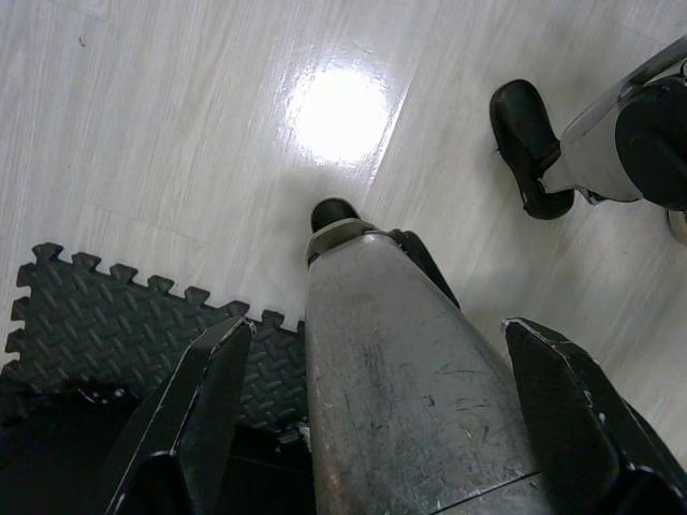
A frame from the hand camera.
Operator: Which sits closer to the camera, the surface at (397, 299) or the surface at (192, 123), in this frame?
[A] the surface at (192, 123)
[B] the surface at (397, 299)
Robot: [B]
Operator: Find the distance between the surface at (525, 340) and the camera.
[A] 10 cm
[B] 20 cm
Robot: [A]
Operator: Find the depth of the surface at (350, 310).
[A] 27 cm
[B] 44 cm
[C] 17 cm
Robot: [C]
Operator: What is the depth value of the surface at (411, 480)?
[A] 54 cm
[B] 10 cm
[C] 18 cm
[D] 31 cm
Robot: [B]
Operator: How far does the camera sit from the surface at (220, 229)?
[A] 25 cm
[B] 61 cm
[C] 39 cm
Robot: [B]
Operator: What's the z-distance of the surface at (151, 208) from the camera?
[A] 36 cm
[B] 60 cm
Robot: [B]
